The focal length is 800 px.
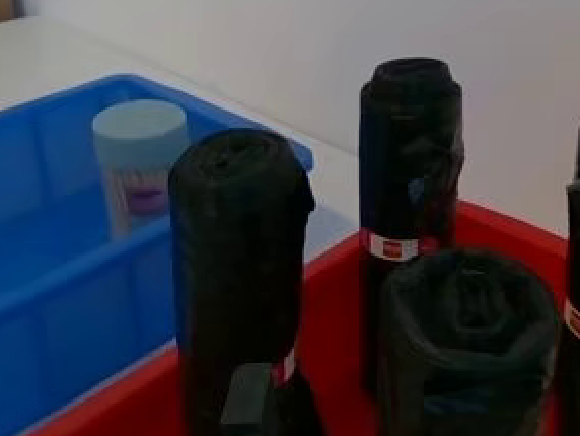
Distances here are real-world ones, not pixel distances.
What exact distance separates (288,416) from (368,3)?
0.324 metres

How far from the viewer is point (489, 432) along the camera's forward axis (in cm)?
17.1

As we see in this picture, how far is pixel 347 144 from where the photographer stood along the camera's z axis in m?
0.601

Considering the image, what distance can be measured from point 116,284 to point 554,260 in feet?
0.656

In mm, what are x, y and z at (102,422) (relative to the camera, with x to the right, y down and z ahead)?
(-61, 68, 291)

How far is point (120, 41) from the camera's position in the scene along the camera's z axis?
780 mm

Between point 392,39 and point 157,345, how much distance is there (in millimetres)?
246

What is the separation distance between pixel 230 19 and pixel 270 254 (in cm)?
44.0

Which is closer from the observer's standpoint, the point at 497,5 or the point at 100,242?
the point at 497,5

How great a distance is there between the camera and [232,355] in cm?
25.9

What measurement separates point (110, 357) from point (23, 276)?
10.7 centimetres

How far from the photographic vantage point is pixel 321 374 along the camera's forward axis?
0.375 meters

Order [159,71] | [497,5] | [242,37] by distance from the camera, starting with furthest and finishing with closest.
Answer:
[159,71] > [242,37] > [497,5]

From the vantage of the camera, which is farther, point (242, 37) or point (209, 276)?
point (242, 37)

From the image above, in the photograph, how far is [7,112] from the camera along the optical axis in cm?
49.4

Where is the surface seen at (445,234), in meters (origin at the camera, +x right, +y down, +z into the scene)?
(0.064, 0.007, 0.327)

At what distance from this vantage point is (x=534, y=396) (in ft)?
0.564

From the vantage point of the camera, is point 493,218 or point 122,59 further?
point 122,59

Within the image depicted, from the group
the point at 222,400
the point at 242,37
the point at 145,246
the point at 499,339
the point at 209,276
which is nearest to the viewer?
the point at 499,339

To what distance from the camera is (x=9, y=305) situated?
343mm

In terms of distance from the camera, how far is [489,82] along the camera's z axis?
47.7 cm

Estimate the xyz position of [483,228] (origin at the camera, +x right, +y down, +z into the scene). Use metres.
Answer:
(0.095, 0.005, 0.385)

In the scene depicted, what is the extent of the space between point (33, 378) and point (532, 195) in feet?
0.968
